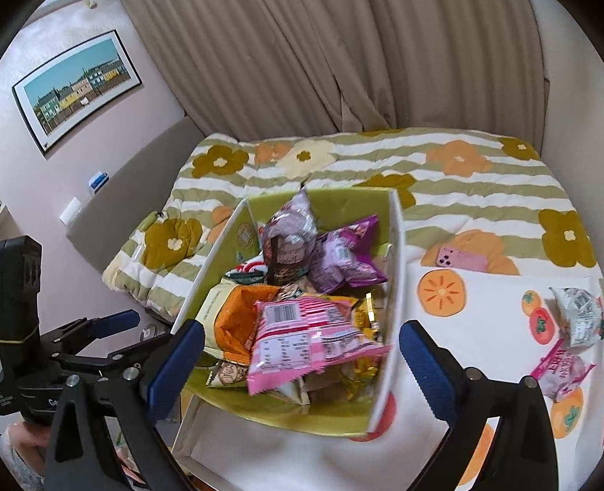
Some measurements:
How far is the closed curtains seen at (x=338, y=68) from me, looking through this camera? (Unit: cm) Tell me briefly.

Close to 87.1 cm.

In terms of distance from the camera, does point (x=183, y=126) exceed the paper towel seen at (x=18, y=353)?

I can't spot any paper towel.

